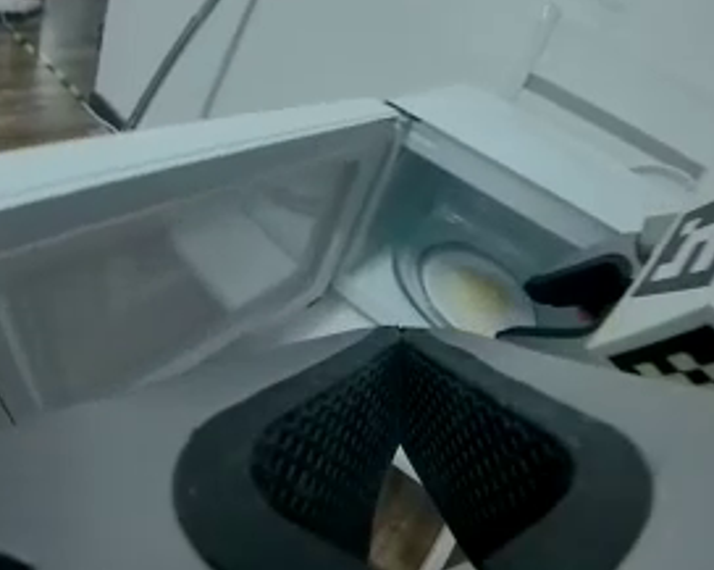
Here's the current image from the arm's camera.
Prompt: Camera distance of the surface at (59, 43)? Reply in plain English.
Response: The surface at (59, 43) sits about 144.5cm away.

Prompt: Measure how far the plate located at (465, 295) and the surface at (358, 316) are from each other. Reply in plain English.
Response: Roughly 13.3cm in a straight line.

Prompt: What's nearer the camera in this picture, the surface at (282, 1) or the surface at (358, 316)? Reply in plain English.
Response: The surface at (358, 316) sits closer.

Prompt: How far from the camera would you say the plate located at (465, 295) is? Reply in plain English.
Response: Roughly 49.2cm.

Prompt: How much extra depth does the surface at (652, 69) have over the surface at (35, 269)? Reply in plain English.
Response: My estimate is 26.8cm.

